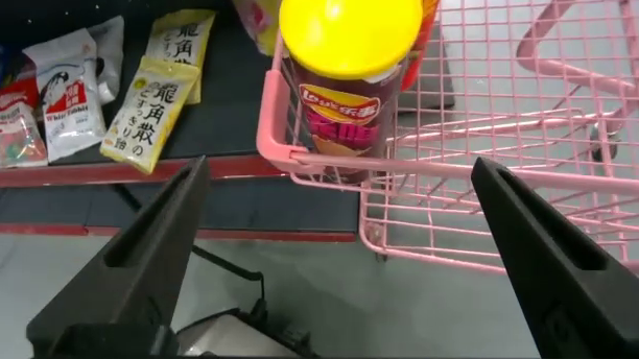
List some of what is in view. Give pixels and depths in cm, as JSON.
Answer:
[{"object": "maroon can", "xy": [345, 86], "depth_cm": 17.2}]

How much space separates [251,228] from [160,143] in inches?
16.83

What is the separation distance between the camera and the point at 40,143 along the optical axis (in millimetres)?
617

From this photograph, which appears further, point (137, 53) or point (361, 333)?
point (361, 333)

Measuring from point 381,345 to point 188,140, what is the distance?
68.3 centimetres

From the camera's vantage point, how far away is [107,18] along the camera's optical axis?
650 mm

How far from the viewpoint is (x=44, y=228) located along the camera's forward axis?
3.676ft

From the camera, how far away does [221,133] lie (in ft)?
1.757

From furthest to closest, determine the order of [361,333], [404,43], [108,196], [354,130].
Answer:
[108,196], [361,333], [354,130], [404,43]

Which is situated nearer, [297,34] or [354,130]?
[297,34]

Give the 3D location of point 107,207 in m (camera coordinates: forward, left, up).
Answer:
(1.057, 0.666, -0.087)

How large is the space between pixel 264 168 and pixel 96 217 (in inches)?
32.54

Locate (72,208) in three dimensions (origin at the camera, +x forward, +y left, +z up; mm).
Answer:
(1094, 804, -93)

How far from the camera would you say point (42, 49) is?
61.5 centimetres

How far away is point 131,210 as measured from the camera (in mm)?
1025

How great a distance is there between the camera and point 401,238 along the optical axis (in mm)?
900

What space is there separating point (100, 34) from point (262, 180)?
0.480 metres

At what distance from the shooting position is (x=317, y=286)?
93.4 centimetres
